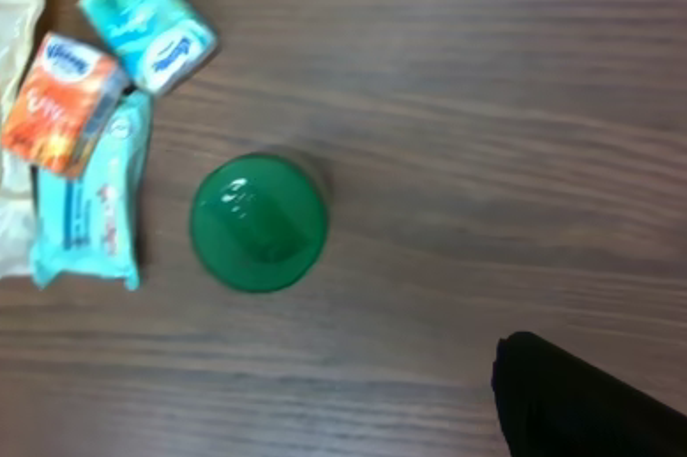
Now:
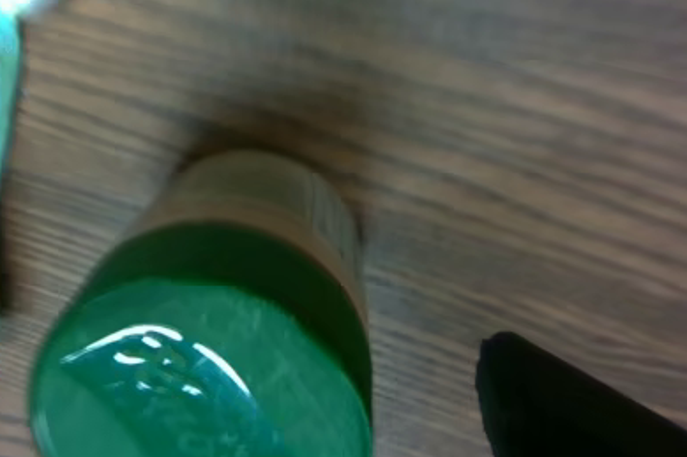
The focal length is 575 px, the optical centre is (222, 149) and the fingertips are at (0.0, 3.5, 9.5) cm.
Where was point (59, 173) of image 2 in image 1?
[170, 177]
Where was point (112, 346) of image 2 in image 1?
[221, 193]
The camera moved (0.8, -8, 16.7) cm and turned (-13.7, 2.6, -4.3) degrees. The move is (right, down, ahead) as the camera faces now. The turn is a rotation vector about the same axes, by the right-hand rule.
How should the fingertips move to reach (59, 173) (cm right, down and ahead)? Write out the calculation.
Same point in image 1: (170, 177)
Lens distortion: small
Corrected for the turn = (170, 177) rotated by (13.7, -2.6, 4.3) degrees = (146, 33)
Parallax in y = 33 - 173 = -140 px
Pixels from centre = 33 - 149 = -116 px
Depth = (focal length * move down - pixels from centre * move ahead) / parallax = (575 * (-8) - (-116) * 16.7) / (-140) = (-4600 - (-1937.2)) / (-140) = -2662.8 / (-140) = 19.0 cm
Right of the camera = (x - centre x) * depth / focal length = (59 - 222) * 19.0 / 575 = -5.4 cm
Down from the camera = (y - centre y) * depth / focal length = (173 - 149) * 19.0 / 575 = 0.8 cm
Offset = (right, down, depth) - fingertips = (-5.4, 0.8, 19.0) - (0.0, 3.5, 9.5) = (-5.4, -2.7, 9.5) cm
If I closed now, would that point be between the fingertips? no
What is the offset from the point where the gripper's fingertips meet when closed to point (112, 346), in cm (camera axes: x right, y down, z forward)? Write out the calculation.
Same point in image 1: (221, 193)
Lens distortion: small
Corrected for the turn = (221, 193) rotated by (13.7, -2.6, 4.3) degrees = (197, 53)
Parallax in y = 53 - 346 = -293 px
Pixels from centre = 53 - 149 = -96 px
Depth = (focal length * move down - pixels from centre * move ahead) / parallax = (575 * (-8) - (-96) * 16.7) / (-293) = (-4600 - (-1603.2)) / (-293) = -2996.8 / (-293) = 10.2 cm
Right of the camera = (x - centre x) * depth / focal length = (112 - 222) * 10.2 / 575 = -2.0 cm
Down from the camera = (y - centre y) * depth / focal length = (346 - 149) * 10.2 / 575 = 3.5 cm
Offset = (right, down, depth) - fingertips = (-2.0, 3.5, 10.2) - (0.0, 3.5, 9.5) = (-2.0, 0.0, 0.7) cm
If I closed now, would that point be between the fingertips? maybe
